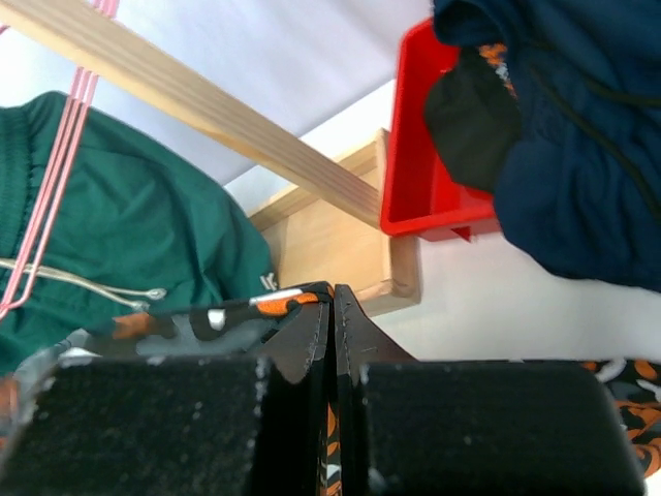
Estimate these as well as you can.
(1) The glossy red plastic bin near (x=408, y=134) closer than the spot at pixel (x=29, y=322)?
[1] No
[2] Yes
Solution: 2
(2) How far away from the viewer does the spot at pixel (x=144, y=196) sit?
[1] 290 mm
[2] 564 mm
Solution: 2
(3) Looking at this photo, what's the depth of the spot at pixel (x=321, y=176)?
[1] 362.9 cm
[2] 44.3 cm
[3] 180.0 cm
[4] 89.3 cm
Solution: 2
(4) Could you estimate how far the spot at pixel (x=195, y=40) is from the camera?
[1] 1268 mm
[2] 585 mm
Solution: 2
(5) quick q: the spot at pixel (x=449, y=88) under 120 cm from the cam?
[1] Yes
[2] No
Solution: 1
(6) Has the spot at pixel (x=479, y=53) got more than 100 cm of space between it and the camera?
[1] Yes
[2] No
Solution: 2
